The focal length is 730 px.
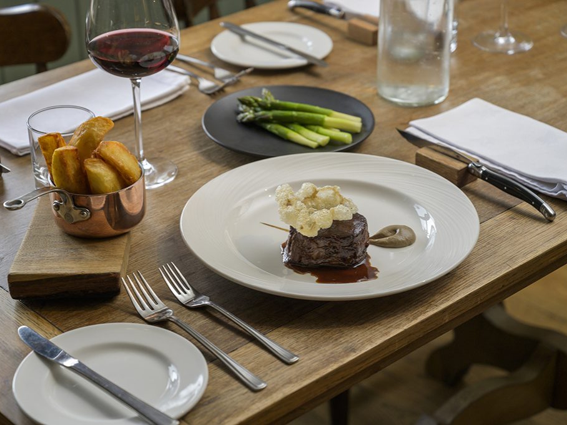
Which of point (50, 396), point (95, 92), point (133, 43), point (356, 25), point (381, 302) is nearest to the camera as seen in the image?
point (50, 396)

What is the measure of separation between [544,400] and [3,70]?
7.72ft

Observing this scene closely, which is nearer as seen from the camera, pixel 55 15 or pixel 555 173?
pixel 555 173

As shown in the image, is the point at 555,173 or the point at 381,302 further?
the point at 555,173

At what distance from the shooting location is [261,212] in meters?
1.04

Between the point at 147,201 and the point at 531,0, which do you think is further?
the point at 531,0

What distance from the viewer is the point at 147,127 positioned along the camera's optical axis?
1354 mm

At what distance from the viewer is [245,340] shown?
0.83 meters

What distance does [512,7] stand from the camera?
191cm

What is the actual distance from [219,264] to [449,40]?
729mm

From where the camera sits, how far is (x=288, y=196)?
906mm

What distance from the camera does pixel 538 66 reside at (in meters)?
1.57

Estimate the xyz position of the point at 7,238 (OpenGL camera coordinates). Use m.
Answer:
(-0.39, -0.04, -1.02)

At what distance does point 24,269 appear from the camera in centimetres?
87

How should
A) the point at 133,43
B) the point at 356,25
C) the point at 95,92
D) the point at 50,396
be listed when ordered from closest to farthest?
the point at 50,396
the point at 133,43
the point at 95,92
the point at 356,25

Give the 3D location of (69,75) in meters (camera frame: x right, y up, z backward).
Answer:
(-0.46, 0.30, -1.56)

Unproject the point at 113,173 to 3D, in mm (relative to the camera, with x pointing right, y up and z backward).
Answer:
(-220, 51, -940)

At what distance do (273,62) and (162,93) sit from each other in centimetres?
27

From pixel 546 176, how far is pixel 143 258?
62cm

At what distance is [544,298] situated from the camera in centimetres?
241

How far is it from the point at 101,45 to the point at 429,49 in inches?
24.5

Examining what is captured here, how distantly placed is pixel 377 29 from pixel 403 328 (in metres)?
1.02

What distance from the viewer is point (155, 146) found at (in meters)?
1.28
